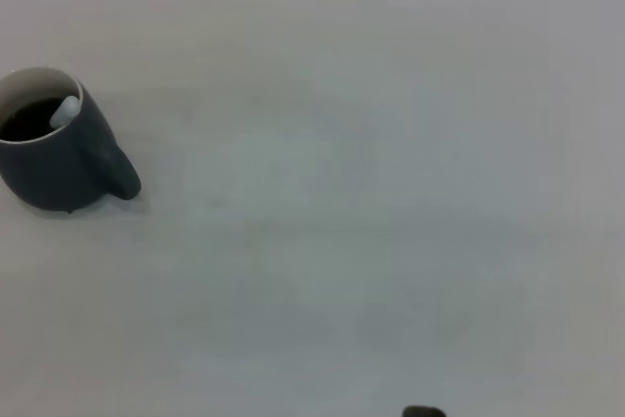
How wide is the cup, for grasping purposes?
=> 0.093 m
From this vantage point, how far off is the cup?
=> 0.521 m
